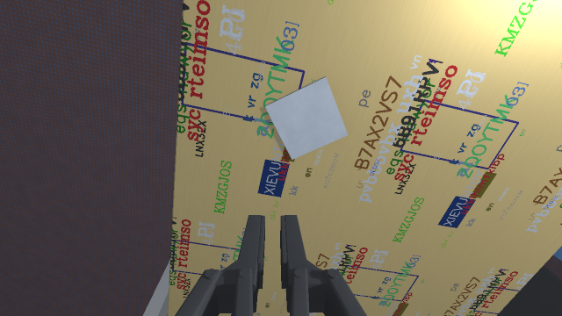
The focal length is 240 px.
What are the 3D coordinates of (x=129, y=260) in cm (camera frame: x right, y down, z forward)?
(-102.3, 69.1, 164.3)

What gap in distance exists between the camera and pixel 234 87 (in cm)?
32.7

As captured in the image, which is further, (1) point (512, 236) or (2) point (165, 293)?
(2) point (165, 293)

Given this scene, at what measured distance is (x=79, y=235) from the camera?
1544 millimetres

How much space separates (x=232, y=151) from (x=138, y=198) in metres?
1.345

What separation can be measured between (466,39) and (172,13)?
1122 mm

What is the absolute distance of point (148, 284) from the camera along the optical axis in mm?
1747

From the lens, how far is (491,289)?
0.514m

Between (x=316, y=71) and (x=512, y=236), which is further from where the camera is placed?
(x=512, y=236)

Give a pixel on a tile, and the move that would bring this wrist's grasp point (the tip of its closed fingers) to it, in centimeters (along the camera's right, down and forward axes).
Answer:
[307,119], offset (4.3, -9.9, 18.9)

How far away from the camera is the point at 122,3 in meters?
1.027

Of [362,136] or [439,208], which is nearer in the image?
[362,136]

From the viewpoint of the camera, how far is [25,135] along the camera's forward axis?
4.133ft

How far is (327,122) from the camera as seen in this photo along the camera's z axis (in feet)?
1.139

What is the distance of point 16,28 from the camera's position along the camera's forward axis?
1.057 m

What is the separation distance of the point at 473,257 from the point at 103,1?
4.961ft

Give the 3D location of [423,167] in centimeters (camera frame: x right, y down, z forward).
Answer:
(22.7, 1.5, 38.6)

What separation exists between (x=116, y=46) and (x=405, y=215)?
131.7 centimetres
